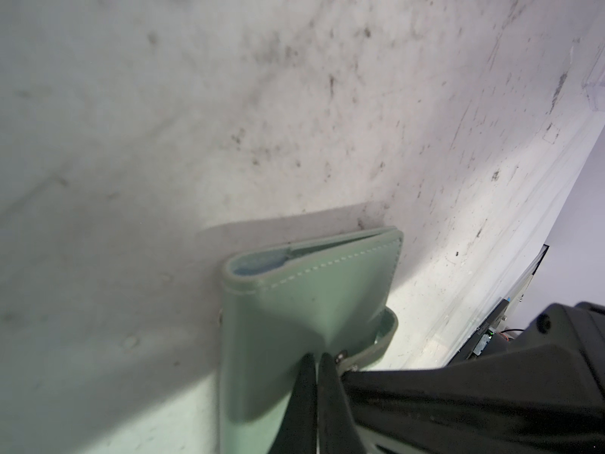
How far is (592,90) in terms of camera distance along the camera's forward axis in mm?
214

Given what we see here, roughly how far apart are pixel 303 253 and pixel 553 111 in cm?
24.3

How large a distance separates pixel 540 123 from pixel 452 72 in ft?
0.499

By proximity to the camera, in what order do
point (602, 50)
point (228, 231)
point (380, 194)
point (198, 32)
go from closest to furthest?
point (198, 32), point (228, 231), point (380, 194), point (602, 50)

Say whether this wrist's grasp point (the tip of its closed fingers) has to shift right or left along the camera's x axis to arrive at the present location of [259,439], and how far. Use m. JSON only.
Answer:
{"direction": "left", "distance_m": 0.024}

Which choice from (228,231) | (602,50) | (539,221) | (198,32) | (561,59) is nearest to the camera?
(198,32)

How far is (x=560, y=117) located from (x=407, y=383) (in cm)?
26.2

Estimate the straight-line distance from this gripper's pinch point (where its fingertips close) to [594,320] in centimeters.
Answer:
11.4

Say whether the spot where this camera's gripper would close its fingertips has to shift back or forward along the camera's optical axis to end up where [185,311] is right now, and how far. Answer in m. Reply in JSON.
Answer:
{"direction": "back", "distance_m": 0.023}

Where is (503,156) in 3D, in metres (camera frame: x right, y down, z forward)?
(0.137, -0.045, 0.161)

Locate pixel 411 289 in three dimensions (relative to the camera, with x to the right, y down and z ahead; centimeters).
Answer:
(7.1, 3.8, 15.9)

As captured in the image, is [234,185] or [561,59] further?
[561,59]

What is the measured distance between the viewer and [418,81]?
8.6cm

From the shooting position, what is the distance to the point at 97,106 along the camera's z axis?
0.046 metres

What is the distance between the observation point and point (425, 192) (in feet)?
0.394

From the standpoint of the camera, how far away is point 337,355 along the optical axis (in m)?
0.110

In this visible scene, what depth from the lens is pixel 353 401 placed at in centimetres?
10.3

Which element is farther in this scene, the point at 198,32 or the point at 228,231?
the point at 228,231

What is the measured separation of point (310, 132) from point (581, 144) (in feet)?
1.509

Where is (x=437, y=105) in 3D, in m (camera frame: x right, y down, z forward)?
(0.055, -0.046, 0.098)

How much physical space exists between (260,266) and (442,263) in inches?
5.86

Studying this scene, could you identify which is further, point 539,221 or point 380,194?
point 539,221

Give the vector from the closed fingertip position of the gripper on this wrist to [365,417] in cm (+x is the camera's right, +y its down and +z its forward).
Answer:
(1.7, 1.9, 0.1)

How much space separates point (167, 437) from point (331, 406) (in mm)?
59

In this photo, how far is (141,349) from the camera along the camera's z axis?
2.75 inches

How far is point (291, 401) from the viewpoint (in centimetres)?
7.2

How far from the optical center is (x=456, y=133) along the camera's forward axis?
115mm
